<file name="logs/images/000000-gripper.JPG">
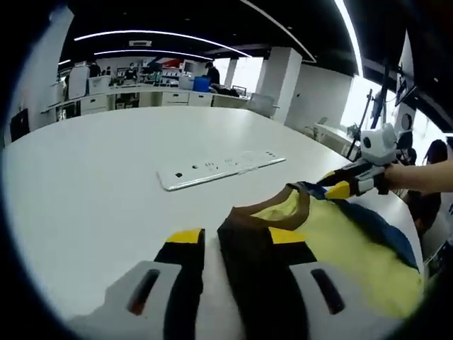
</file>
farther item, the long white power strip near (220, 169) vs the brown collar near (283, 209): The long white power strip.
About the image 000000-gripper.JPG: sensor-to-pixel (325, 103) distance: 372.5cm.
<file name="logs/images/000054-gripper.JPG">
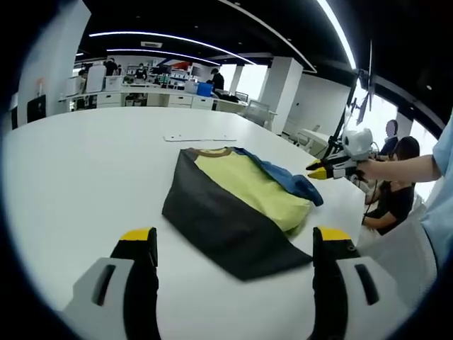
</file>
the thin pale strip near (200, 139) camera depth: 52.8cm.
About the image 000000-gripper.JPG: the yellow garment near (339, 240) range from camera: 14.8cm.
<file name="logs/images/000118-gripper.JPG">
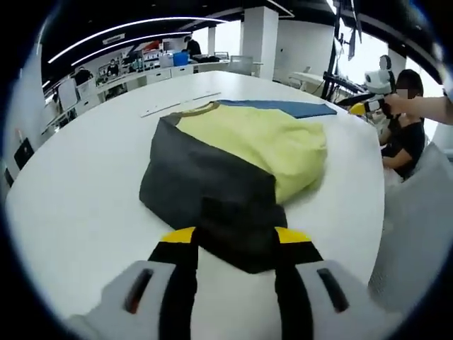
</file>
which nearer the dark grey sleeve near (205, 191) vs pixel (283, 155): The dark grey sleeve near (205, 191).
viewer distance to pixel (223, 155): 20.1cm.
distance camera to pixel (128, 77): 185.1cm.
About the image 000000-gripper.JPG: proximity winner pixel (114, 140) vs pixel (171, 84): Pixel (114, 140).
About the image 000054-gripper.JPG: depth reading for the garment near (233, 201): 25.4cm.
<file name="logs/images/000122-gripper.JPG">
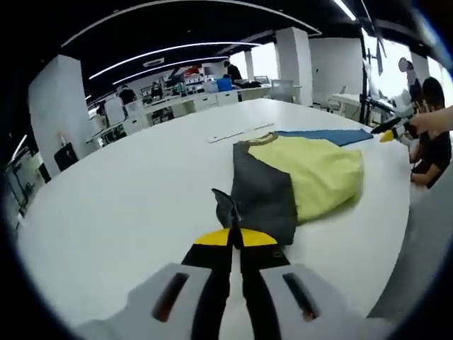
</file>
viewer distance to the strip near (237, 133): 53.6cm.
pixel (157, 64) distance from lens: 453.2cm.
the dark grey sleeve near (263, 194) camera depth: 24.4cm.
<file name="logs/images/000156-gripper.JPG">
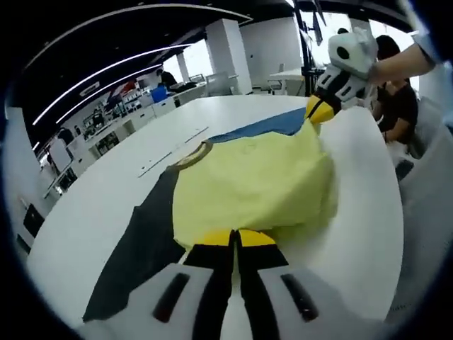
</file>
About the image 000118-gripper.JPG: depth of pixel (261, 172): 17.1cm.
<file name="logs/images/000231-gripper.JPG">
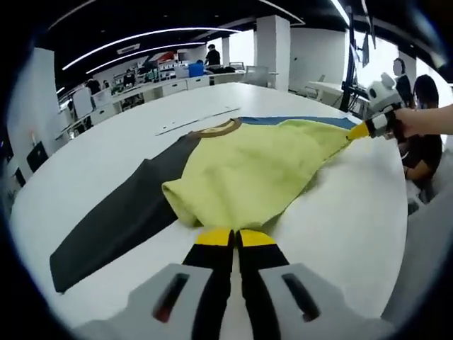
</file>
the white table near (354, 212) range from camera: 15.4cm.
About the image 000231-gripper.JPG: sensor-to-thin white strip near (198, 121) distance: 41.7cm.
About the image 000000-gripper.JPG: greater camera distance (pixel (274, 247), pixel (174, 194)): Pixel (174, 194).
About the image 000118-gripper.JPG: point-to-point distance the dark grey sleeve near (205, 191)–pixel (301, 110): 40.5cm.
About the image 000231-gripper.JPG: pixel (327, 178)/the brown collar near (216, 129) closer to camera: Pixel (327, 178).
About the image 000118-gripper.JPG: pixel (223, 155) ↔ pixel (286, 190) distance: 9.4cm.
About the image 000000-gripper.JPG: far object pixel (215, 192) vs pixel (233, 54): Pixel (233, 54).
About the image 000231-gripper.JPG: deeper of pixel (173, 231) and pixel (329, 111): Pixel (329, 111).
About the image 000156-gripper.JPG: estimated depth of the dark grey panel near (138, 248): 17.9cm.
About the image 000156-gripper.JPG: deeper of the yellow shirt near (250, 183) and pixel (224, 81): Pixel (224, 81).
